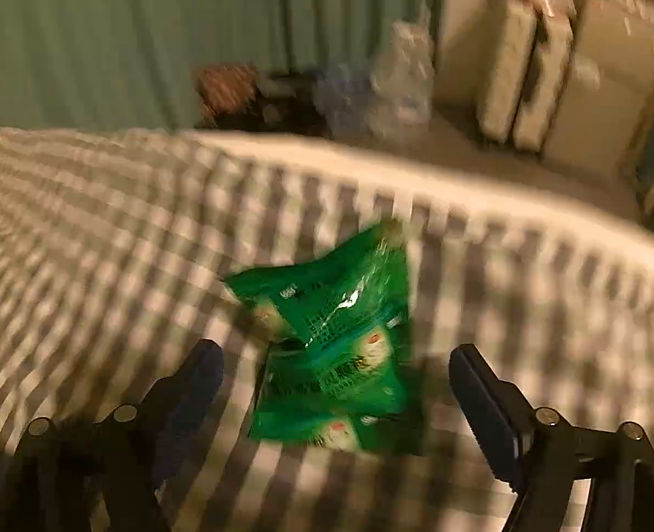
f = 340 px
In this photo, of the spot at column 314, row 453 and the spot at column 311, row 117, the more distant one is the spot at column 311, row 117.
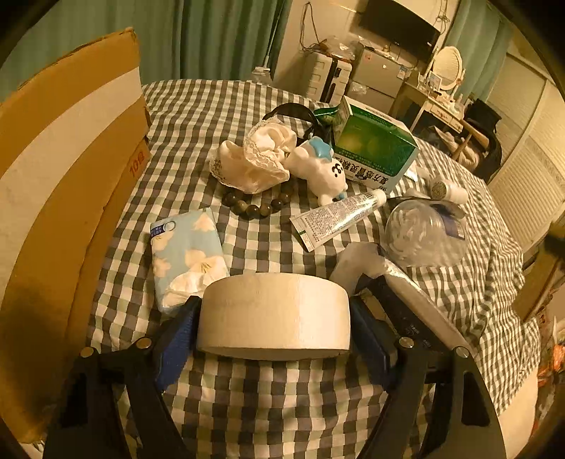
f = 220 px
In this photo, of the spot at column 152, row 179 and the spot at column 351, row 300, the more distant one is the spot at column 152, row 179.
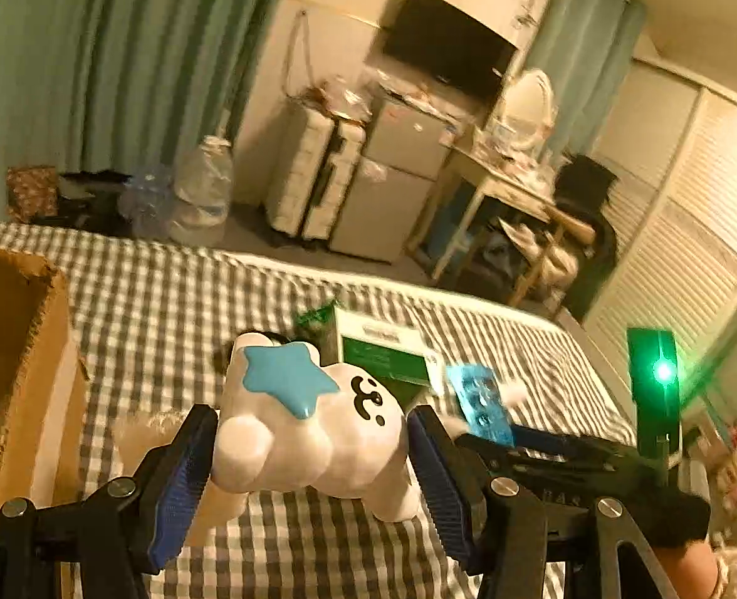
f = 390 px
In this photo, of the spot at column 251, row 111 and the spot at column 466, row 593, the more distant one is the spot at column 251, row 111.
